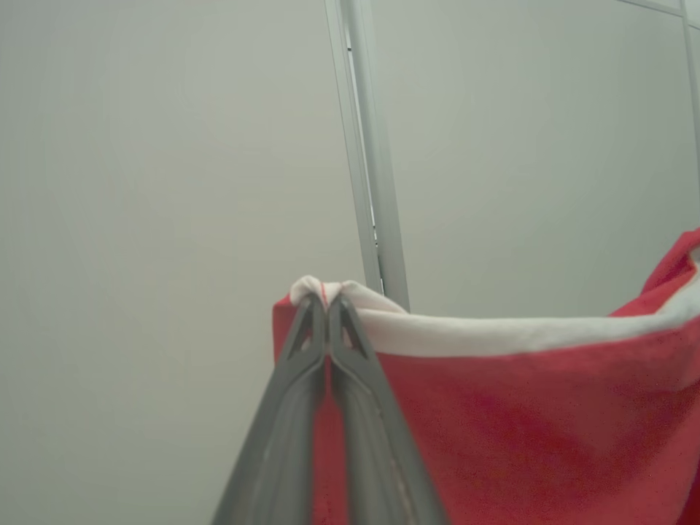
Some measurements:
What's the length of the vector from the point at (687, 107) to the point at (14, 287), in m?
1.326m
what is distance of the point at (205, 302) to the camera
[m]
Approximately 0.429m.
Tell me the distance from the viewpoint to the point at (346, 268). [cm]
51.4cm, roughly.
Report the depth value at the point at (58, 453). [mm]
That's 358mm.
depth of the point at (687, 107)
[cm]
Roughly 85.4cm from the viewpoint.
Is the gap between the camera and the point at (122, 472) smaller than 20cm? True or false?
false
